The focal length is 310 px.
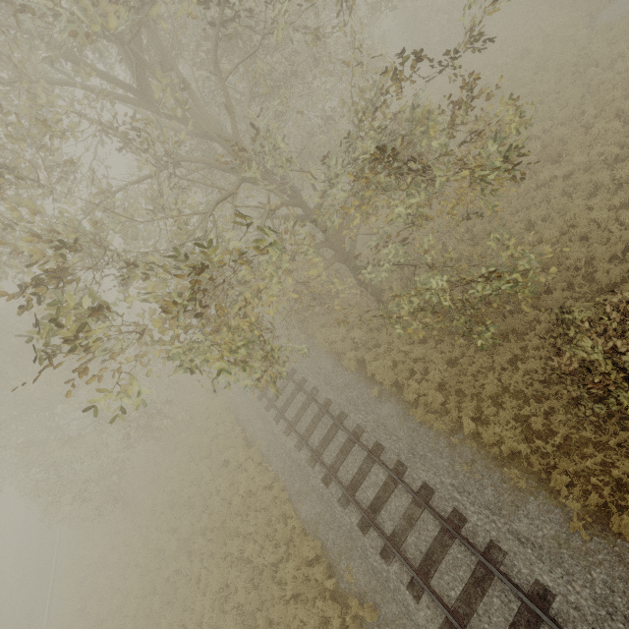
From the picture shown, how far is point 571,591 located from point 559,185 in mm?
12697

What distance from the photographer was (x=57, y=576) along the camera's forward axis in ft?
70.2

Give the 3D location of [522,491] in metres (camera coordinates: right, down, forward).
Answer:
(5.43, 4.63, 8.21)

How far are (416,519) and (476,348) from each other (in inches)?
236

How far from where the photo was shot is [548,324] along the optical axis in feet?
32.9

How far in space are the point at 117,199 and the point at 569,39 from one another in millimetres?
22309

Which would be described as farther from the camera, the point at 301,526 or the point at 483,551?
the point at 301,526

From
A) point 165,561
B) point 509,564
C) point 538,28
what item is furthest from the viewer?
point 538,28

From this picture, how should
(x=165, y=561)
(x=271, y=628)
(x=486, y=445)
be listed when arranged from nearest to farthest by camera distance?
(x=486, y=445) → (x=271, y=628) → (x=165, y=561)

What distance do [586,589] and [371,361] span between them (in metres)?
8.84

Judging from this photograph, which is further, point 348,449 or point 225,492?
point 225,492

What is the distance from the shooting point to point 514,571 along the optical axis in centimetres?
741

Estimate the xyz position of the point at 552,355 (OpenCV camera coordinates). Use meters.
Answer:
(7.39, 1.27, 9.76)

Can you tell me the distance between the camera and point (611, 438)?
788cm

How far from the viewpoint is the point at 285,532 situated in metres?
12.1

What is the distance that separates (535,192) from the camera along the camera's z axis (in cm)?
1281

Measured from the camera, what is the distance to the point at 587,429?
27.2ft

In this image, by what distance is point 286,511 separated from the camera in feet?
41.6

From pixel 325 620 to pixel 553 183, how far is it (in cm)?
1761

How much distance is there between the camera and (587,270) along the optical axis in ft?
34.1

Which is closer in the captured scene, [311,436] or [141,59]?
[141,59]
